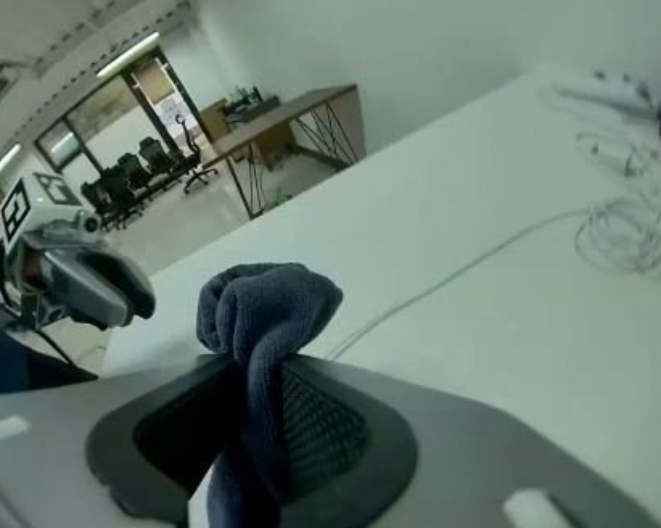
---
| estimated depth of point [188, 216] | 2452 mm. |
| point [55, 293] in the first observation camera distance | 128 mm. |
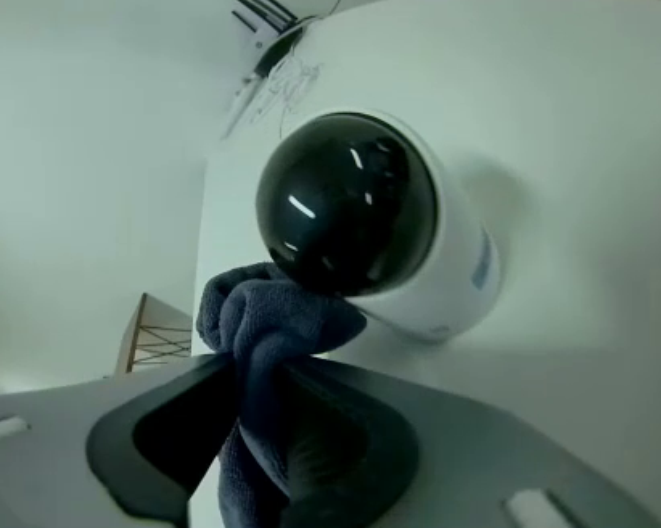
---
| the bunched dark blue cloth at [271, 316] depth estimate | 98 mm. |
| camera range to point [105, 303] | 1087 mm. |
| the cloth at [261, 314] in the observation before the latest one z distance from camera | 100 mm. |
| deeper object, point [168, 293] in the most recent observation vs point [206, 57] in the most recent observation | Point [168, 293] in the most recent observation. |
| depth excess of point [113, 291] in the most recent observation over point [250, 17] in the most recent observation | 517 mm. |
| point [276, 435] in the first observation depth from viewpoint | 101 mm. |
